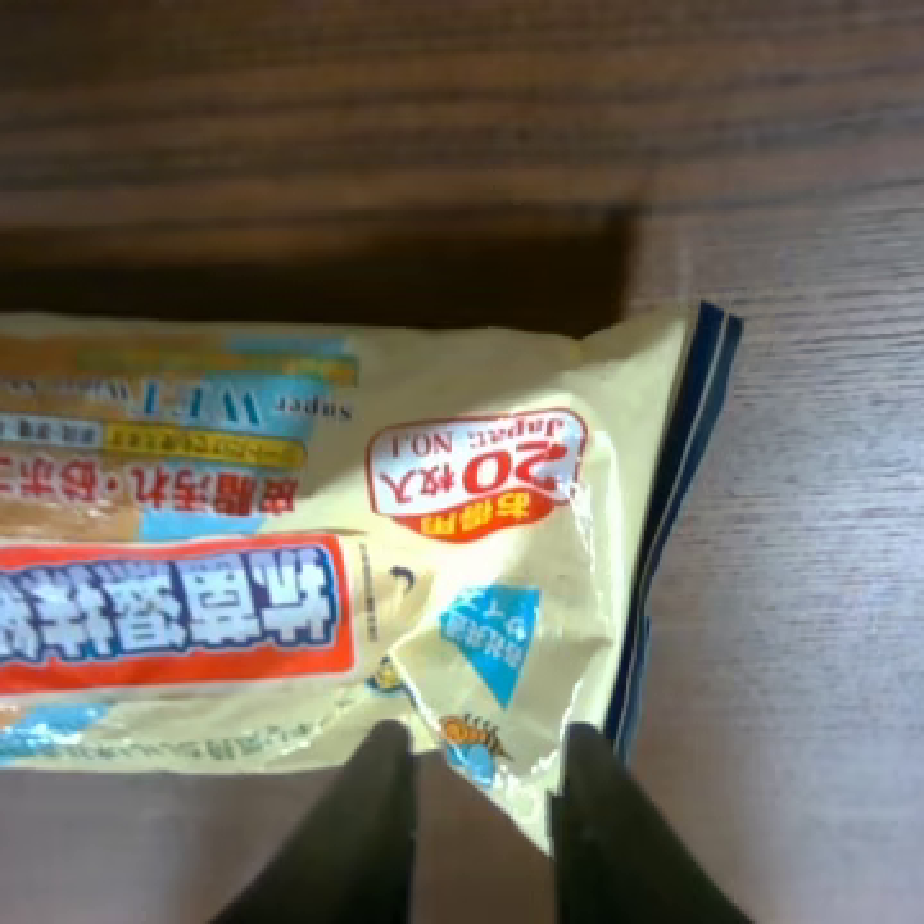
The forward distance from the fingertips along the gripper's pointing direction to the packet is 5.9 centimeters.
The sideways correction needed to align the end effector with the packet is 5.8 centimeters left.
